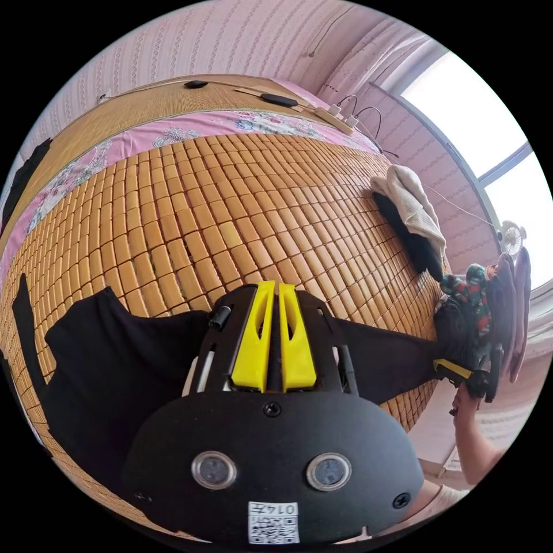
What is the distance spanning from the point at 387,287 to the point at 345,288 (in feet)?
0.432

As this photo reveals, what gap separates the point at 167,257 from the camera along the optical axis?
19.5 cm

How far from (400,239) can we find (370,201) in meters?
0.139

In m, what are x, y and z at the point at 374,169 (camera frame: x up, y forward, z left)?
(0.440, 0.479, -0.373)

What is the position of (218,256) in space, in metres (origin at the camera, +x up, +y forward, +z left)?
(0.035, 0.219, 0.085)

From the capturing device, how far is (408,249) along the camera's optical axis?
0.376 metres

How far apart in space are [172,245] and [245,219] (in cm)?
11.8

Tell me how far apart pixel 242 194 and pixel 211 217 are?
2.80 inches

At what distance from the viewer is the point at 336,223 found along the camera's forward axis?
1.018ft

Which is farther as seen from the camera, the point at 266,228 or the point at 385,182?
the point at 385,182

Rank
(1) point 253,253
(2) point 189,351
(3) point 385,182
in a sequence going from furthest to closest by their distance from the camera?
(3) point 385,182
(1) point 253,253
(2) point 189,351

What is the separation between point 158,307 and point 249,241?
159mm

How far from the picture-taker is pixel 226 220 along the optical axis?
0.235 m

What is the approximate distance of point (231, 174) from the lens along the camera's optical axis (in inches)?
10.29

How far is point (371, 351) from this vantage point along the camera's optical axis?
24.9 cm

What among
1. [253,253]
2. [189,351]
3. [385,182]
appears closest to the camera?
[189,351]

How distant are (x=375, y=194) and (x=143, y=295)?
1.874 ft

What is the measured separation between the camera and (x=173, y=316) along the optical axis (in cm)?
17.2

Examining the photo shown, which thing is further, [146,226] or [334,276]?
[334,276]

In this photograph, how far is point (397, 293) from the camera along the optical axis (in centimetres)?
33.0

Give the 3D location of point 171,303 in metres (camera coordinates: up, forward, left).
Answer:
(-0.028, 0.184, 0.139)

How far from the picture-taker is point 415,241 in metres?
0.343

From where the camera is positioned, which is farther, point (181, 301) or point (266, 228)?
point (266, 228)
